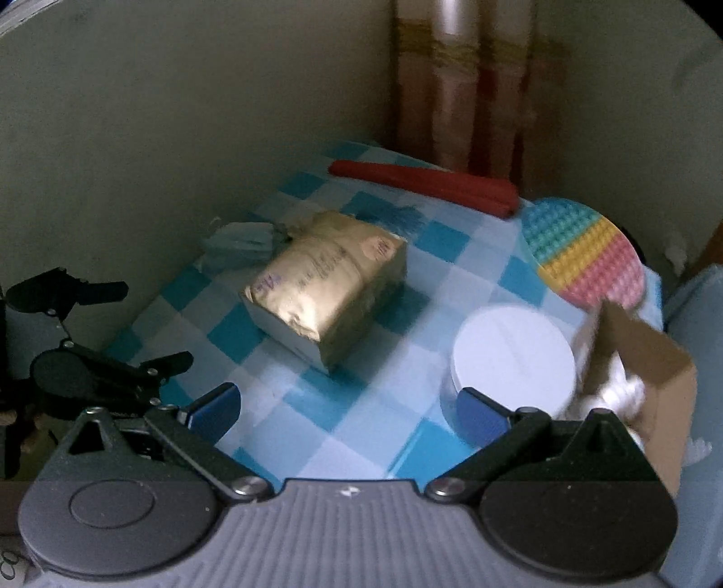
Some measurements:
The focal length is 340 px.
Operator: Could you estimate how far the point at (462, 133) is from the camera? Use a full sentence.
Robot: The point at (462, 133) sits 0.481 m from the camera.
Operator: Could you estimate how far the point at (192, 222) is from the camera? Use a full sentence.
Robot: The point at (192, 222) sits 0.371 m from the camera.
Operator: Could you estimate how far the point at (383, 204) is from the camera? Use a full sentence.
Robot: The point at (383, 204) sits 0.430 m from the camera.
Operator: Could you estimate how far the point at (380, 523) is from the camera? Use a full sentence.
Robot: The point at (380, 523) sits 0.048 m from the camera.
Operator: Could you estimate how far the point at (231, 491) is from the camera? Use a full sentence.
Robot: The point at (231, 491) sits 0.056 m from the camera.
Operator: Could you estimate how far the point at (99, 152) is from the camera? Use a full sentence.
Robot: The point at (99, 152) sits 0.225 m from the camera.
